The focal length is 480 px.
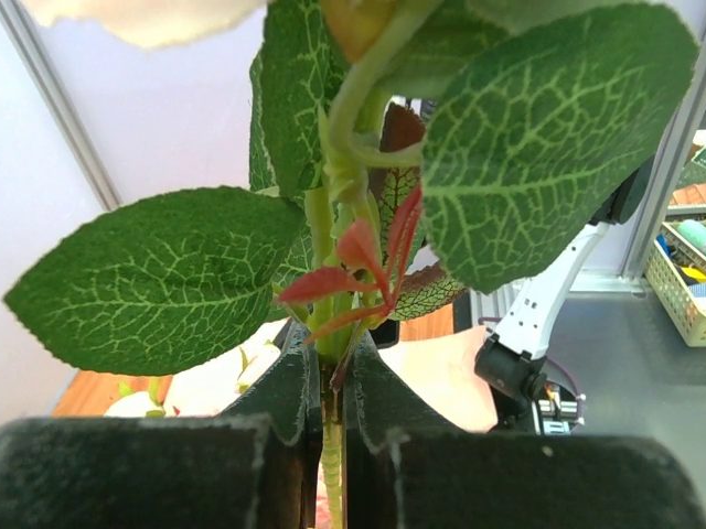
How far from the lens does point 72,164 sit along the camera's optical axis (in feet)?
2.892

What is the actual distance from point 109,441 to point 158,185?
99.6cm

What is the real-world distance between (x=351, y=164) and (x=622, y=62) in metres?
0.046

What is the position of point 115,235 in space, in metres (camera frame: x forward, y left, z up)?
(0.079, 0.040, 0.005)

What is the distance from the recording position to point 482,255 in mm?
76

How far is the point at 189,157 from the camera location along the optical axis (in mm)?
887

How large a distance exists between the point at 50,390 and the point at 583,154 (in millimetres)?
981

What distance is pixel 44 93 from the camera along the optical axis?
810mm

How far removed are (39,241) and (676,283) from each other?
1085mm

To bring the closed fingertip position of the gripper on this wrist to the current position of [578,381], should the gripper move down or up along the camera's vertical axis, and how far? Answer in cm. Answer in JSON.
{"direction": "down", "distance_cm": 16.8}

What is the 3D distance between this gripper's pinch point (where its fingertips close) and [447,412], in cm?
62.3

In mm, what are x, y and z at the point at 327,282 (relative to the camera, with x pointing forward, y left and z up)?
(96, 5, -4)

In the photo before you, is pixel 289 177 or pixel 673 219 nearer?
pixel 289 177

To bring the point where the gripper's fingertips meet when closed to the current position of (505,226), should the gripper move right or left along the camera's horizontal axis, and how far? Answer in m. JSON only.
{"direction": "right", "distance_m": 0.030}

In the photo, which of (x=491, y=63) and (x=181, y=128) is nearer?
(x=491, y=63)

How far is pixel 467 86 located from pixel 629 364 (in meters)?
0.857

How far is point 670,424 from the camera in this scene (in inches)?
27.30

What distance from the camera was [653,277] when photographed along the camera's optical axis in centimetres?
86.5

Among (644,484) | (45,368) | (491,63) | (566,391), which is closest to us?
(644,484)

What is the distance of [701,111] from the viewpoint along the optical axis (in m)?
0.693

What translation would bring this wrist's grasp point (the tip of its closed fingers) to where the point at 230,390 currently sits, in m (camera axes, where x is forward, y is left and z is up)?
(0.649, 0.203, -0.195)

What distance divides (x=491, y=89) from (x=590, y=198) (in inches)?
1.16

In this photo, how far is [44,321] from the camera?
0.255 feet

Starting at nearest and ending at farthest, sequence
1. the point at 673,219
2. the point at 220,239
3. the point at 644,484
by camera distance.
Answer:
the point at 644,484 → the point at 220,239 → the point at 673,219

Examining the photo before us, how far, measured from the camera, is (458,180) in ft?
0.220

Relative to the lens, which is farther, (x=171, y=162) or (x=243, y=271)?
(x=171, y=162)

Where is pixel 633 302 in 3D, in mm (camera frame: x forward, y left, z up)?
(872, -507, -69)
